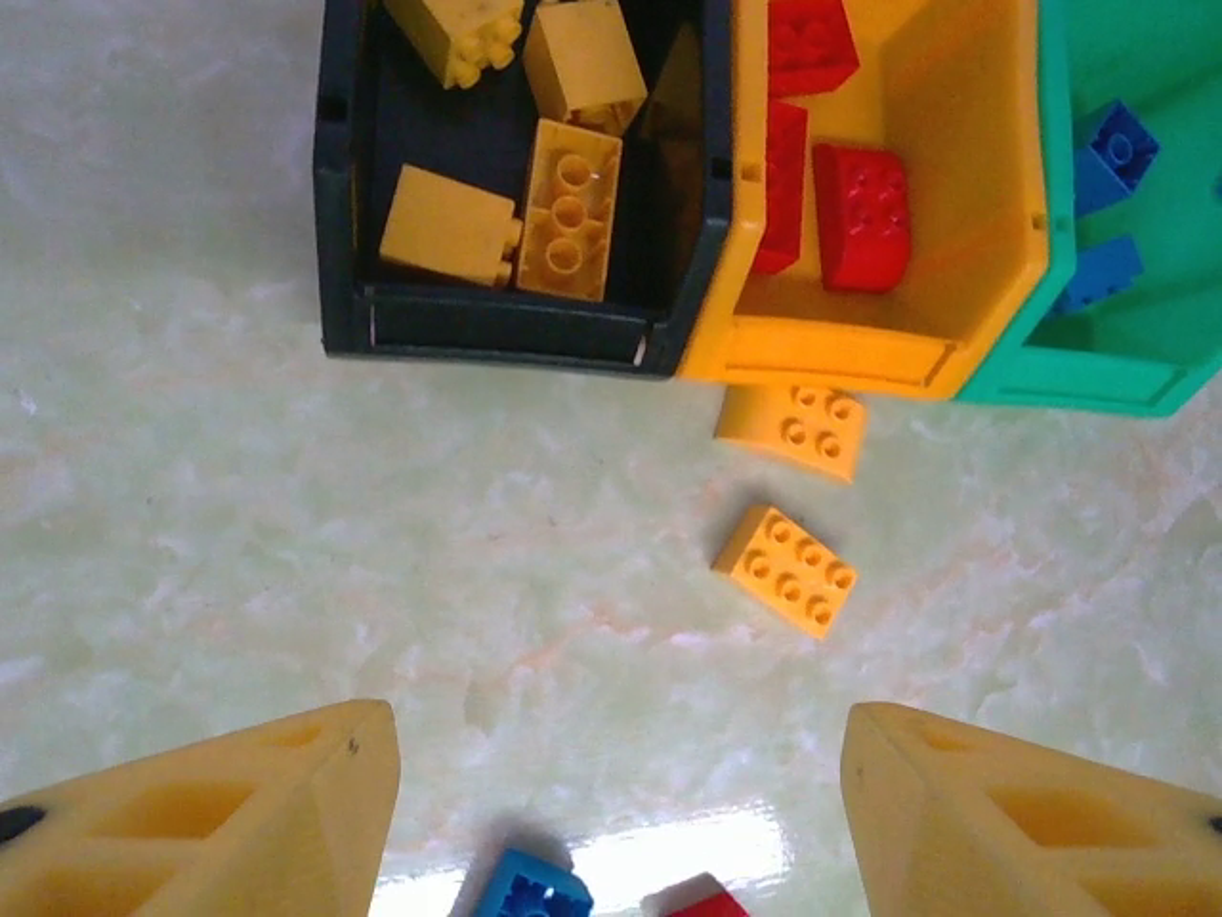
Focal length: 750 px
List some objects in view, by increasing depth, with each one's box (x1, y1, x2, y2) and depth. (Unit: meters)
1. yellow toy brick: [380, 166, 523, 287], 0.248 m
2. yellow toy brick: [523, 0, 647, 136], 0.267 m
3. black plastic bin: [313, 0, 733, 376], 0.276 m
4. yellow toy brick: [516, 118, 622, 302], 0.278 m
5. yellow toy brick: [712, 504, 857, 640], 0.290 m
6. red toy brick: [752, 101, 808, 275], 0.298 m
7. yellow toy brick: [716, 386, 867, 483], 0.300 m
8. orange plastic bin: [680, 0, 1048, 399], 0.300 m
9. red toy brick: [769, 0, 859, 97], 0.306 m
10. red toy brick: [813, 143, 911, 292], 0.309 m
11. blue toy brick: [1050, 235, 1144, 315], 0.330 m
12. blue toy brick: [1075, 101, 1159, 218], 0.333 m
13. green plastic bin: [959, 0, 1222, 416], 0.342 m

